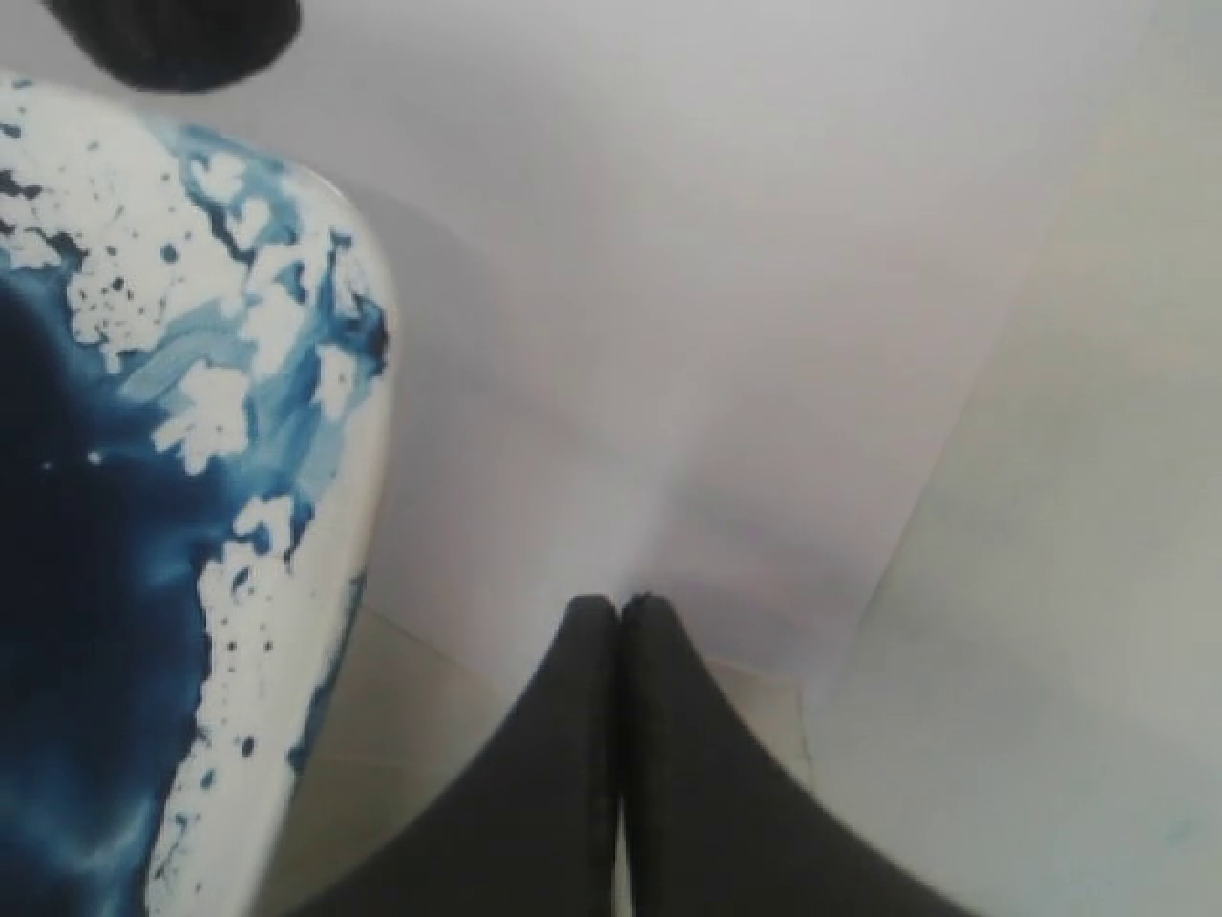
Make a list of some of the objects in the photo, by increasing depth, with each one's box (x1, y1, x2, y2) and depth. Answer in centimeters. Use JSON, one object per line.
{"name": "white tray with blue paint", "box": [0, 73, 393, 917], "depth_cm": 13.3}
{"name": "white paper sheet", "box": [157, 0, 1153, 690], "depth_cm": 15.4}

